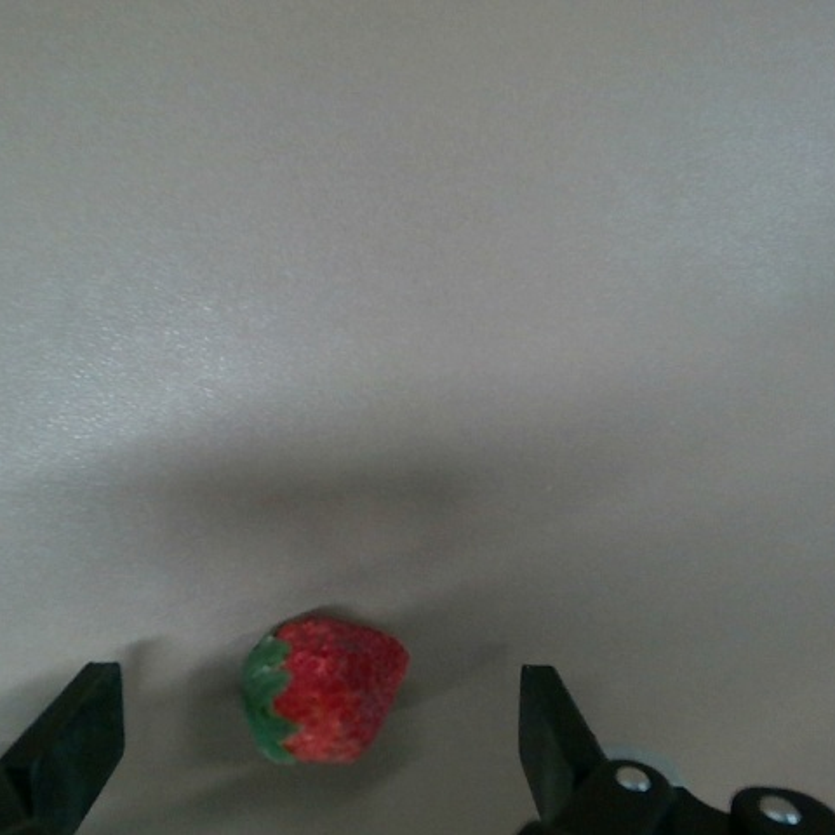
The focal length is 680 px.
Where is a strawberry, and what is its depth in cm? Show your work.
Location: (322, 677)
Opposite edges: (244, 688), (397, 688)
Apparent span = 397 - 244 = 153 px
Physical span: about 3.6 cm
Distance from the camera = focal length * physical span / apparent span = 680 * 3.6 / 153 = 16.0 cm
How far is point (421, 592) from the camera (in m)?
0.172
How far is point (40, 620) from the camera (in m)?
0.159
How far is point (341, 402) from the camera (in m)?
0.170
